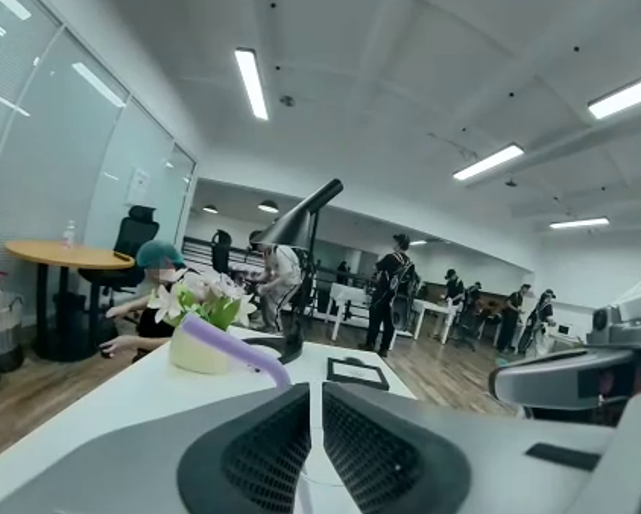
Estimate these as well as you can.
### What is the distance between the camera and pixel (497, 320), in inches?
around 172.3 inches

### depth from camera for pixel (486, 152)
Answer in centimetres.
around 341.2 centimetres

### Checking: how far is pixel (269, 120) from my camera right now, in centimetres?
around 394.9 centimetres

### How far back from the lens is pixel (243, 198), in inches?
around 187.2 inches

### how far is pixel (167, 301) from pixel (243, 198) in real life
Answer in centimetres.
around 478.7 centimetres

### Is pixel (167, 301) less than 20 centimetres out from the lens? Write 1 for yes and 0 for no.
0

